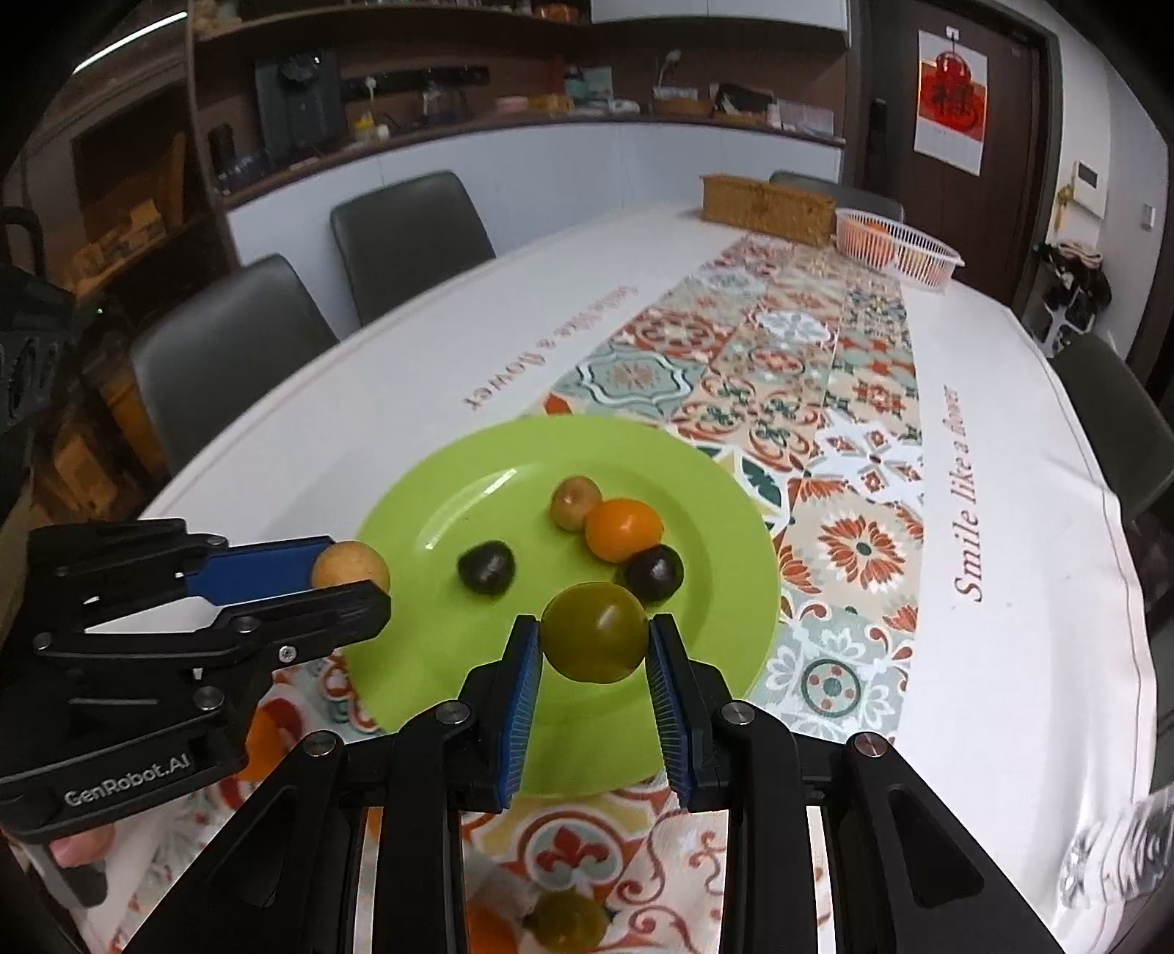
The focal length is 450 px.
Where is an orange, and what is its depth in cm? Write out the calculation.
Pixel: (621, 528)
Opposite edges: (588, 545), (653, 510)
Size in pixels = sqrt((653 - 588)**2 + (545 - 510)**2) = 74 px
Physical size ~ 3.5 cm
Distance from the camera = focal length * physical size / size in pixels = 450 * 3.5 / 74 = 21.3 cm
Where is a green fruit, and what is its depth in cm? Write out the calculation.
Pixel: (593, 634)
Opposite edges: (539, 632), (647, 632)
Size in pixels = 647 - 539 = 108 px
Physical size ~ 2.8 cm
Distance from the camera = focal length * physical size / size in pixels = 450 * 2.8 / 108 = 11.7 cm
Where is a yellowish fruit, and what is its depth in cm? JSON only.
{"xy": [348, 561], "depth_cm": 12.9}
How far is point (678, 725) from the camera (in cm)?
7.7
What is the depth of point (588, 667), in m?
0.108
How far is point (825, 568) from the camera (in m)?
0.221
